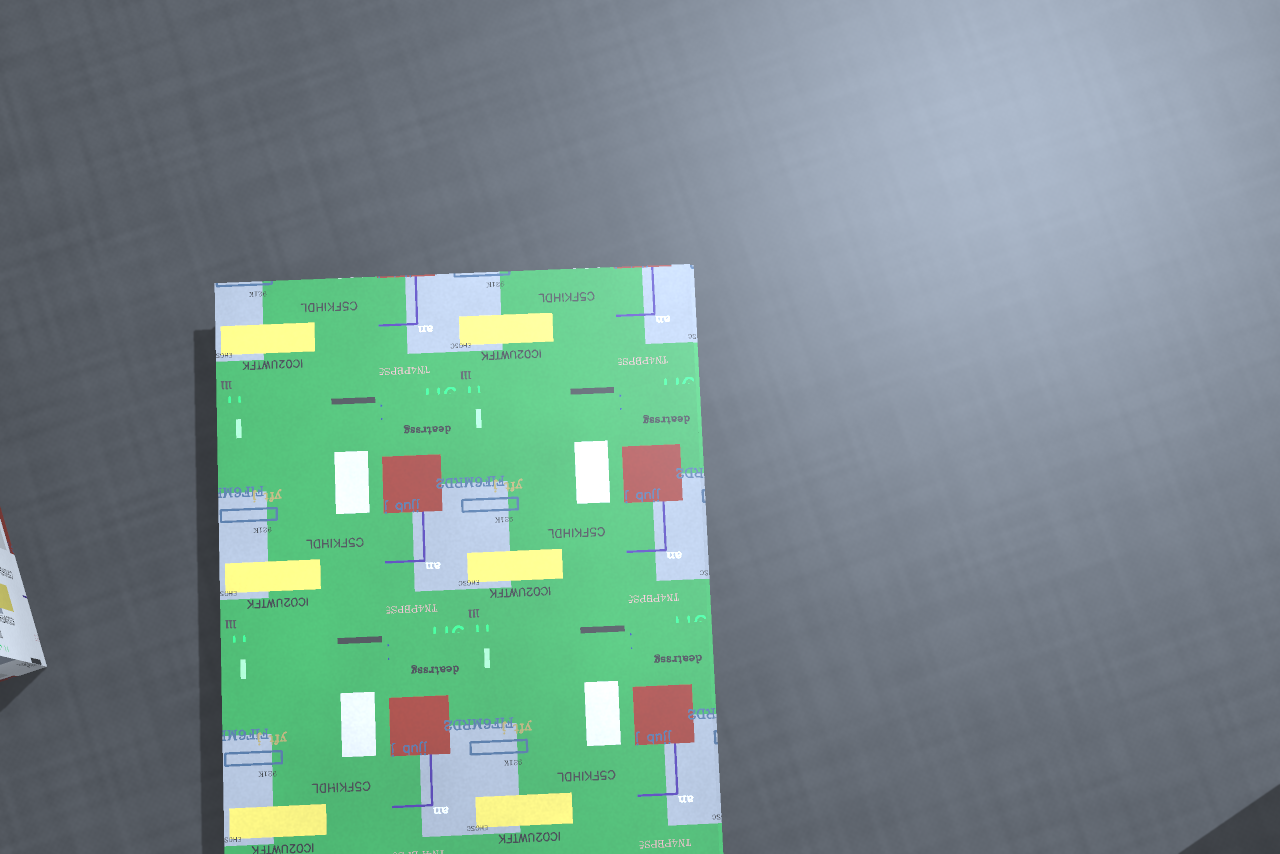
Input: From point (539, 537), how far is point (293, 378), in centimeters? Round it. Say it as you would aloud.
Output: seven centimetres
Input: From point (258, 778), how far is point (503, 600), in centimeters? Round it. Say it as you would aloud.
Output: seven centimetres
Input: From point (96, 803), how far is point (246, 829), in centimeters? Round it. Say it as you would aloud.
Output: five centimetres
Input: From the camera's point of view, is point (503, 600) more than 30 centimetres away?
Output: yes
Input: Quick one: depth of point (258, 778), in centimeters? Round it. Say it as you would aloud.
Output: fifty-six centimetres
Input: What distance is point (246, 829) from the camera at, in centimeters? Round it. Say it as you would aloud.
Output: fifty-six centimetres
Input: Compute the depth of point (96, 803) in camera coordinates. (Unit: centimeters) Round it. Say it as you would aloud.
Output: fifty-eight centimetres
